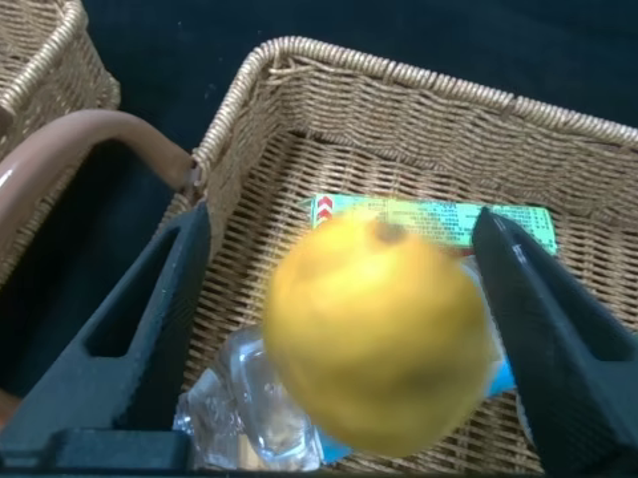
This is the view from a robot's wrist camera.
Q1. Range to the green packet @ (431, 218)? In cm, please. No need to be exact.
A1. ~23 centimetres

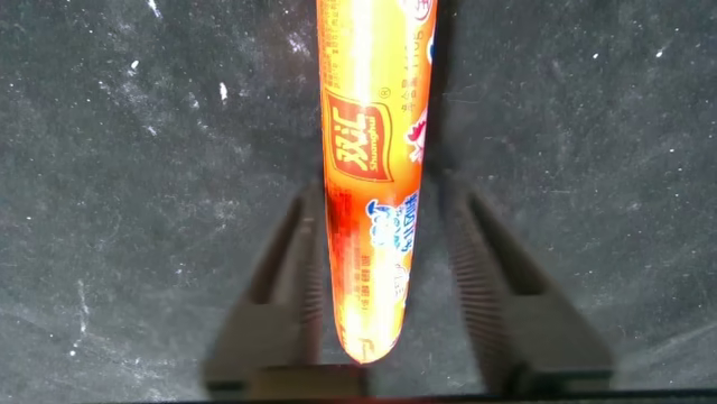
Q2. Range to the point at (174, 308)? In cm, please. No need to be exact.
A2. ~17 centimetres

